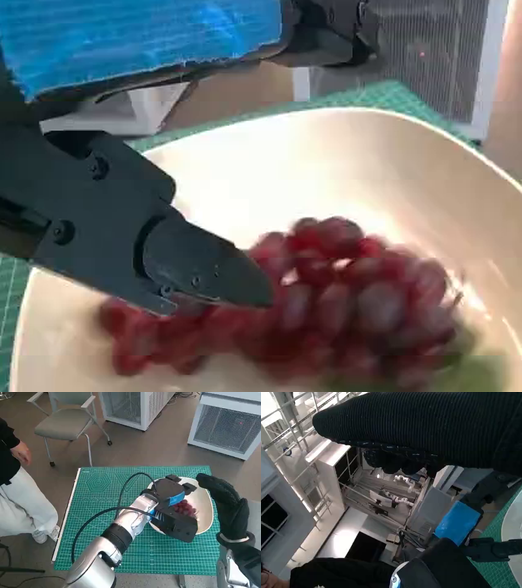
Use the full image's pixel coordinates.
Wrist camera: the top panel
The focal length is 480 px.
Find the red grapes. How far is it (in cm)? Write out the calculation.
Pixel: (311, 318)
Edges: (282, 380), (291, 228)
Size in pixels = √((291 - 282)² + (380 - 228)²) = 152 px
Actual size ≈ 6.5 cm
Distance from the camera = focal length · actual size / size in pixels = 480 · 6.5 / 152 = 20.5 cm
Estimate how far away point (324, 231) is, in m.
0.21
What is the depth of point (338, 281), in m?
0.20
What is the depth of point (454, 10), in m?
1.45
